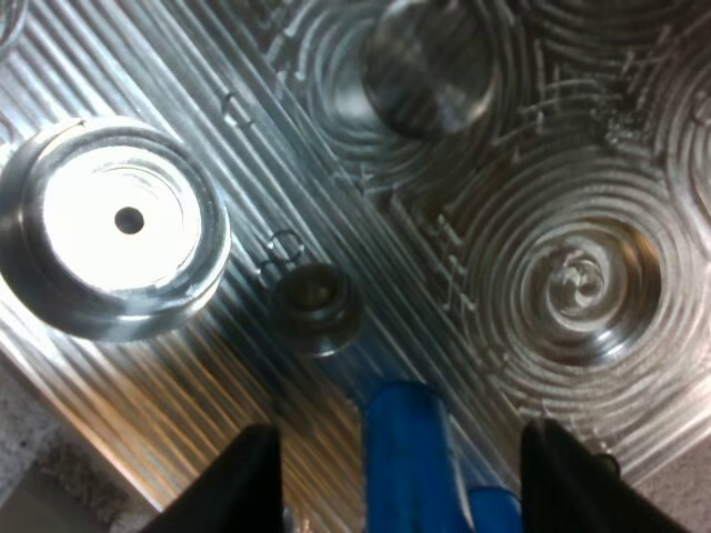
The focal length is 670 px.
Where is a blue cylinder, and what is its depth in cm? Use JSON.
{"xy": [406, 433], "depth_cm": 12.2}
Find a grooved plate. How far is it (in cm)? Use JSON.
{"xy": [168, 390], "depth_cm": 13.1}
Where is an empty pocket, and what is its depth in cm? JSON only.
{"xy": [577, 289], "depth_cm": 13.8}
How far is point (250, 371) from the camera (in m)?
0.132
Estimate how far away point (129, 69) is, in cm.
11.7
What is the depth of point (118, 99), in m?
0.118
